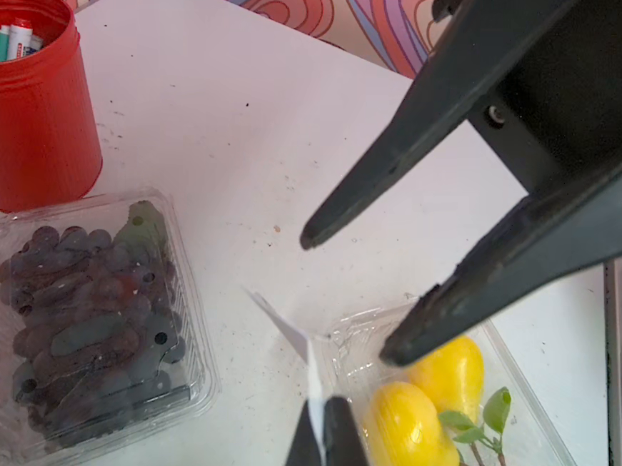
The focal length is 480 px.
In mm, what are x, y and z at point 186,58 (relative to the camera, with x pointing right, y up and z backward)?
(-161, 214, -601)

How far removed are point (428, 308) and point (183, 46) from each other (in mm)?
591

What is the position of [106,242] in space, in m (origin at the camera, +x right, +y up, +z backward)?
(-0.154, -0.004, -0.372)

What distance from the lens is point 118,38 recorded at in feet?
1.98

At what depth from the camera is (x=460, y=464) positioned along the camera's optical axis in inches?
13.71

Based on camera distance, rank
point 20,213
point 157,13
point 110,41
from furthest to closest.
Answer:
point 157,13
point 110,41
point 20,213

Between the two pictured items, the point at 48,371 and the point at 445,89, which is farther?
the point at 48,371

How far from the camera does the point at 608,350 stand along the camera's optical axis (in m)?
0.46

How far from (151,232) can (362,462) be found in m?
0.33

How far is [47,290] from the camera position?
0.33m

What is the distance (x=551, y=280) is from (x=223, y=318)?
1.106 feet

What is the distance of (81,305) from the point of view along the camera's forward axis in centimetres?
33.2

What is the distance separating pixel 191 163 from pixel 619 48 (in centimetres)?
44.7

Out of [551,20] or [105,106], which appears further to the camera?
[105,106]

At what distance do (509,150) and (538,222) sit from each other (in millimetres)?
47

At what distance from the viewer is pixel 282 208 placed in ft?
1.60

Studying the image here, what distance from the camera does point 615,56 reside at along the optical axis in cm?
10.4

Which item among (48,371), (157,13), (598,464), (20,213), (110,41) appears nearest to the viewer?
(48,371)

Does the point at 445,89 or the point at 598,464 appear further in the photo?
the point at 598,464

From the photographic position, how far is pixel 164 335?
32.8 centimetres

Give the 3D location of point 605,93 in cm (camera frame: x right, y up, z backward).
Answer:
(7.3, 3.3, -11.3)

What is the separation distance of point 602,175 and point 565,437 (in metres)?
0.38

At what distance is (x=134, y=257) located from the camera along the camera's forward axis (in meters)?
0.36
